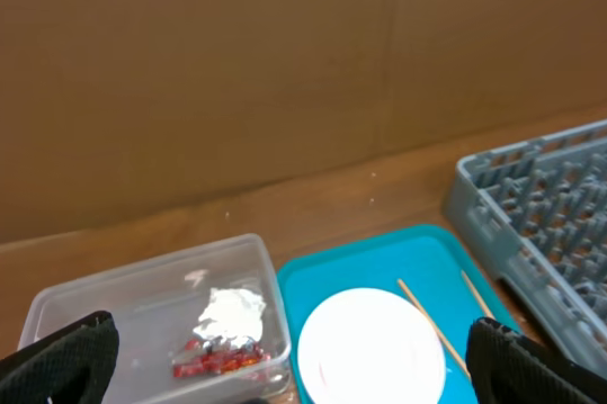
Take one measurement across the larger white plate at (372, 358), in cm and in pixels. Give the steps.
Physical span: about 18.6 cm
Edges: (298, 346), (440, 346)
Apparent span = 440 - 298 = 142 px
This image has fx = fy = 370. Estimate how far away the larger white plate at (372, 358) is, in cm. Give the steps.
Distance from the camera = focal length * physical span / apparent span = 370 * 18.6 / 142 = 48.5 cm
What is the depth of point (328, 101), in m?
0.624
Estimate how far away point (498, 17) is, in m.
0.590
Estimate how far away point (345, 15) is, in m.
0.526
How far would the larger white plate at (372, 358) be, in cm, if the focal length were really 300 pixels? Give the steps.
Distance from the camera = focal length * physical span / apparent span = 300 * 18.6 / 142 = 39.3 cm
